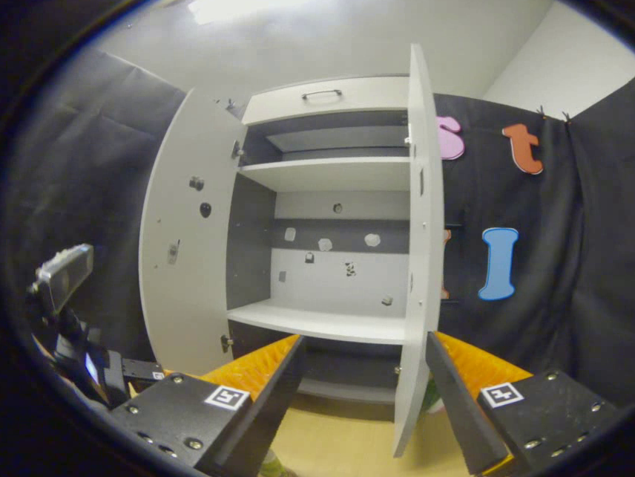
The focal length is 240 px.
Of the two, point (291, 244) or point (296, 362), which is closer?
point (296, 362)

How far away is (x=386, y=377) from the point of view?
617 millimetres

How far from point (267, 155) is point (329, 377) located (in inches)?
34.27

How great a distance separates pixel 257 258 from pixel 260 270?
5.5 cm

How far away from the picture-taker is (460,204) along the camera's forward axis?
2.462ft

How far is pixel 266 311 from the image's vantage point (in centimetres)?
69.5

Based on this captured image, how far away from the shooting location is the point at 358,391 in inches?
22.01

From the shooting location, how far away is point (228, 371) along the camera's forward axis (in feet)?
0.323

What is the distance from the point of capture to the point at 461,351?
0.102 metres

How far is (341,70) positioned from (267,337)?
2.488 m

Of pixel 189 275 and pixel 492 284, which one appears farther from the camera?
pixel 492 284

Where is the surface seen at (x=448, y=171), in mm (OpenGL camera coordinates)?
(486, 296, -768)

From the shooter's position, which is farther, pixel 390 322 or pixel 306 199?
pixel 306 199

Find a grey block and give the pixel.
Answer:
[66, 272]

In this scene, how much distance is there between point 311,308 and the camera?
79.4 centimetres

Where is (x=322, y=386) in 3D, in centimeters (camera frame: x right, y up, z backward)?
(-1.1, -50.8, -59.5)

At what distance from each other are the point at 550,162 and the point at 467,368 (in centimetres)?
117.9

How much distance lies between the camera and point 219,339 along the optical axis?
545 millimetres
